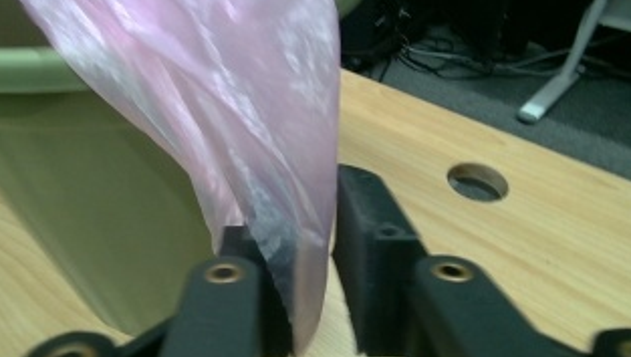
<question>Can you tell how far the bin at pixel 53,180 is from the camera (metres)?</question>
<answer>The camera is 0.153 metres from the bin at pixel 53,180.</answer>
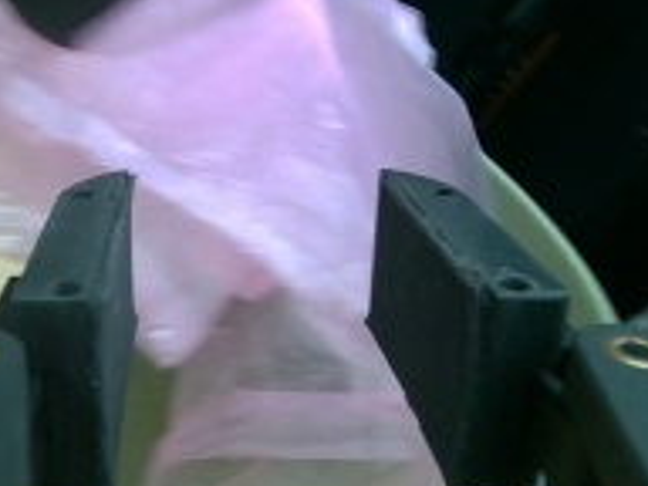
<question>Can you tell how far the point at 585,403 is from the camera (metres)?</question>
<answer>The camera is 0.069 metres from the point at 585,403.</answer>
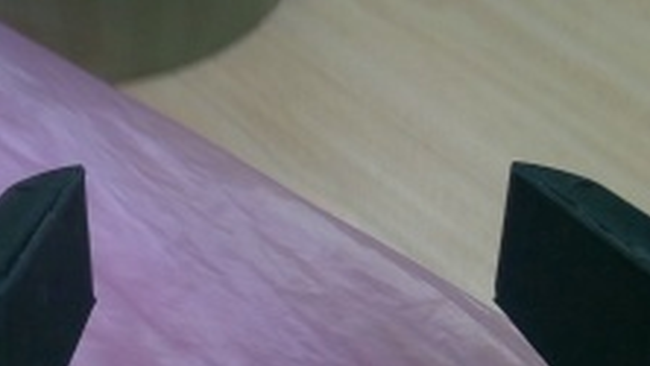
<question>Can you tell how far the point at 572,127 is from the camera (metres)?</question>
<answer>The camera is 0.204 metres from the point at 572,127.</answer>
